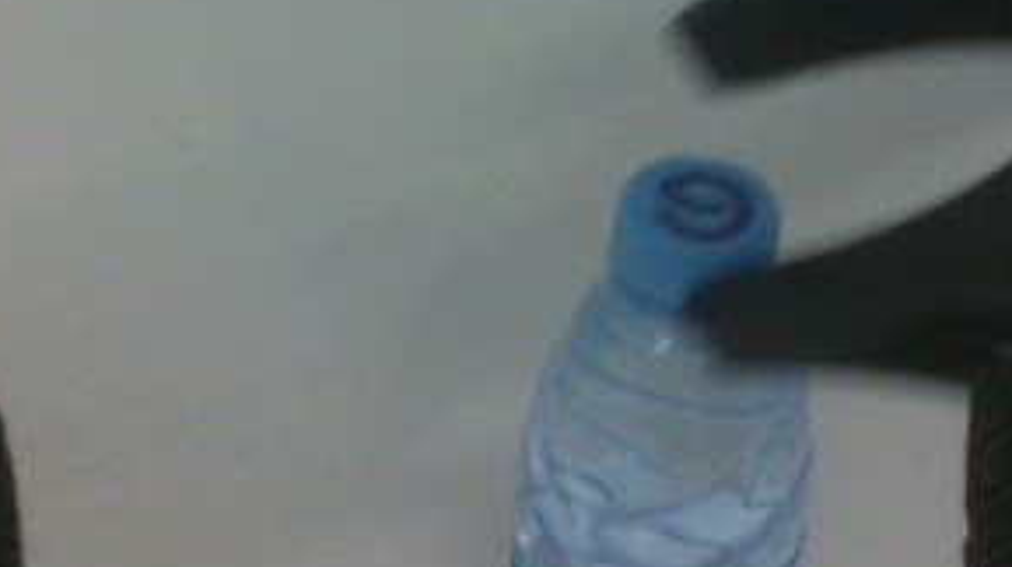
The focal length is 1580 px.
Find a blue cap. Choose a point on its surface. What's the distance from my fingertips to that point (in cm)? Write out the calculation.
Where the fingertips would meet: pixel (511, 485), depth ≈ 11.9 cm
Blue cap: pixel (695, 215), depth ≈ 30.0 cm
Forward = object depth − fingertip depth = 30.0 − 11.9 = 18.1 cm
Right of the fingertips ≈ 4.1 cm
Down from the fingertips ≈ -0.4 cm
Distance = √(forward² + right² + down²) = √(18.1² + 4.1² + (-0.4)²) = 18.6 cm
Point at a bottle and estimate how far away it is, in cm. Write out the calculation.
Position in the image: (663, 439)
Edge pixels: (531, 423), (807, 446)
Span in the image = √((807 − 531)² + (446 − 423)²) = 277 px
True span ≈ 5.8 cm
Distance = focal length × true span / span in the image = 1580 × 5.8 / 277 = 33.1 cm
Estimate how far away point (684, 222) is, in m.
0.299
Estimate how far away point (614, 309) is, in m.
0.313
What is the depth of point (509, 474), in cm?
45.7
